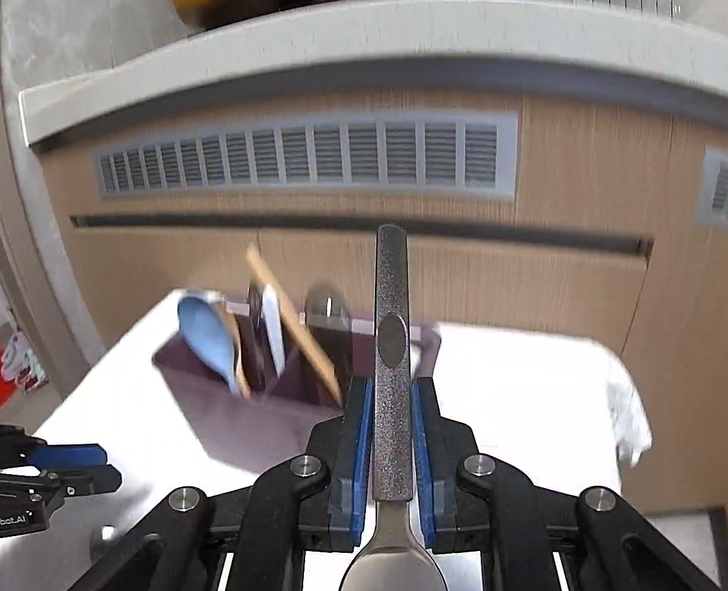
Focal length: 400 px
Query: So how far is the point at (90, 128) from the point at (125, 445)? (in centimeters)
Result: ~46.7 cm.
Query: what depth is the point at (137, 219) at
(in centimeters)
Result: ~53.1 cm.
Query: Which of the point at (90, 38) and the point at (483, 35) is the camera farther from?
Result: The point at (90, 38).
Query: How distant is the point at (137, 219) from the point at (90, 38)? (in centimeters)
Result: ~48.2 cm.
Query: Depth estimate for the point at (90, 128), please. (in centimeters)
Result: ~46.5 cm.
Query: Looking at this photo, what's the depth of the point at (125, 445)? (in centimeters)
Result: ~30.5 cm.
